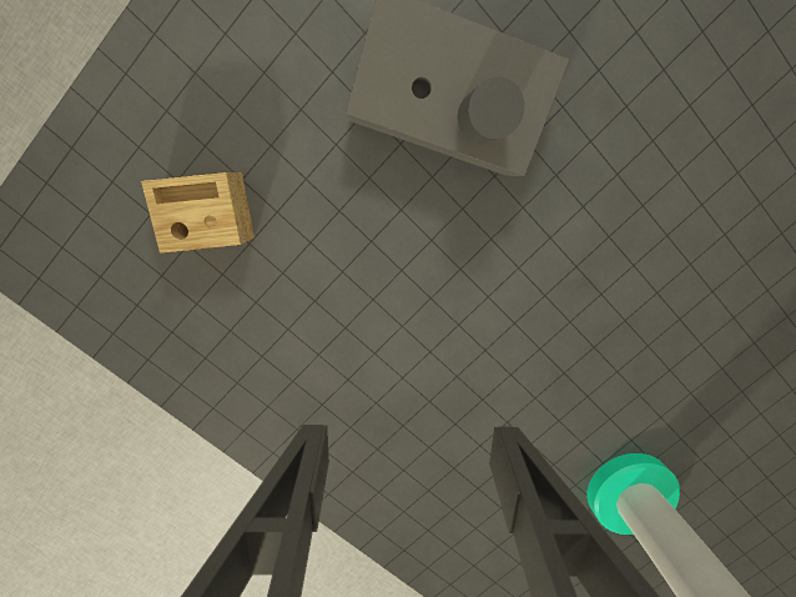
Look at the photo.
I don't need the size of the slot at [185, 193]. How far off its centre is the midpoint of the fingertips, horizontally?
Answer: around 15.5 centimeters
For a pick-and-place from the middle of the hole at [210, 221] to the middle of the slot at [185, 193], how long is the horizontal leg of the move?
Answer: around 2.6 centimeters
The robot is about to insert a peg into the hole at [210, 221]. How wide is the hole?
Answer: around 0.9 centimeters
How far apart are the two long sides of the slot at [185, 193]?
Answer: around 1.2 centimeters
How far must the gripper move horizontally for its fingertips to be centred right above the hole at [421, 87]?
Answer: around 11.8 centimeters
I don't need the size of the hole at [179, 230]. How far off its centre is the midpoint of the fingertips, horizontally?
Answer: around 15.8 centimeters
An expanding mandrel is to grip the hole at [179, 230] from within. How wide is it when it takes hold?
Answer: around 1.3 centimeters
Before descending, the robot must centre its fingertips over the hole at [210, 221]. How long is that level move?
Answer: around 13.5 centimeters
